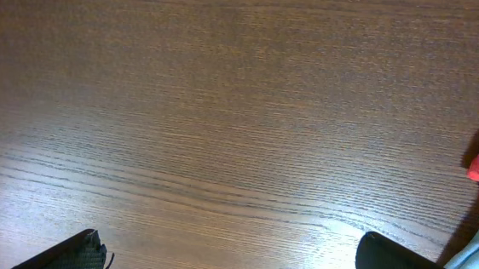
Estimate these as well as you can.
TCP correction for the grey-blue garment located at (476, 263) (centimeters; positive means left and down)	-19.0, 10.0
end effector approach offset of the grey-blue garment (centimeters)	8.4
